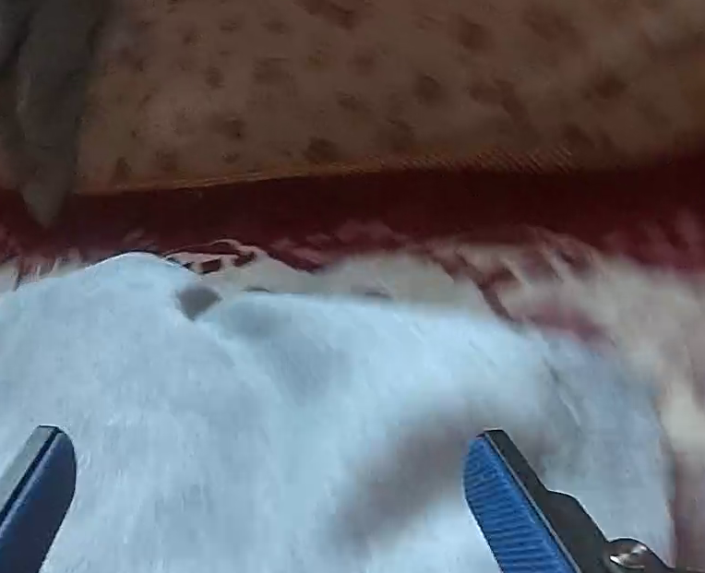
Question: What is the depth value of pixel (247, 50)? Reply in plain English.
Answer: Maybe 502 mm.

Question: Given pixel (506, 173) and pixel (195, 211), return the one closer to the camera. Reply in plain English.
Answer: Pixel (506, 173) is closer.

Question: Distance of pixel (278, 382) from the lens? Reply in plain English.
Answer: Depth: 272 mm.

